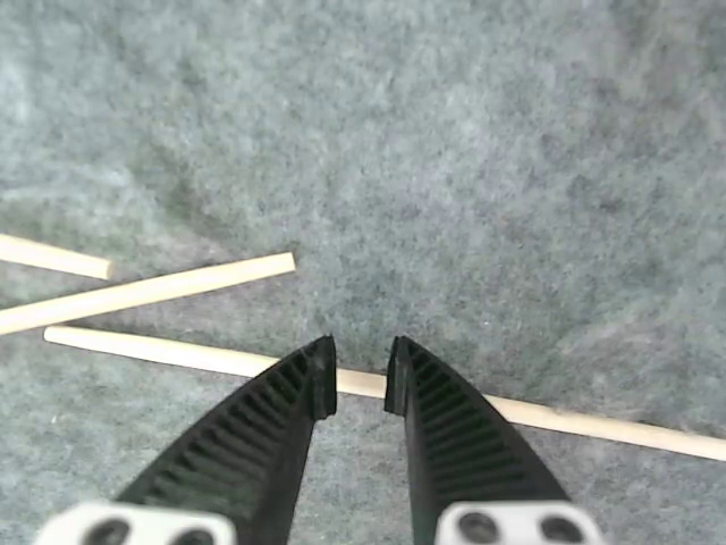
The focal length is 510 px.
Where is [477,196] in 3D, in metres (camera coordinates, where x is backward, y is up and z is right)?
(-0.127, 0.019, 0.026)

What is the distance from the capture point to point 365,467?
14.4cm

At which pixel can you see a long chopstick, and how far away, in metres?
[171,355], 0.129 metres

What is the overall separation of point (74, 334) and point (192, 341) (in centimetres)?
2.7

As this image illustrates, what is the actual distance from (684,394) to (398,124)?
108mm

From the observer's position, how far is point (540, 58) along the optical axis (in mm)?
119

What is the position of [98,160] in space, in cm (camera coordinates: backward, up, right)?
(-11.9, 2.6, -6.4)

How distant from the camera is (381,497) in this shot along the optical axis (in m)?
0.146

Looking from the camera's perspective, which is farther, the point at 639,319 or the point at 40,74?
the point at 639,319

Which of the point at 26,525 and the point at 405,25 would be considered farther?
the point at 26,525

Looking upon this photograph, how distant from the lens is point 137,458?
14.0 centimetres

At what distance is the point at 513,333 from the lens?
0.449ft

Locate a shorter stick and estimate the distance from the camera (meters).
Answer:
(149,293), 0.123 meters

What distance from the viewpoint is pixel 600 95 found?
0.400 feet

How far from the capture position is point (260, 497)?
0.077 metres

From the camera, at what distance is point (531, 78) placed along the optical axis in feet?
0.395

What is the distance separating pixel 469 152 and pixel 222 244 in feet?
0.211

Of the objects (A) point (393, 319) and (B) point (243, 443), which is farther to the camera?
(A) point (393, 319)
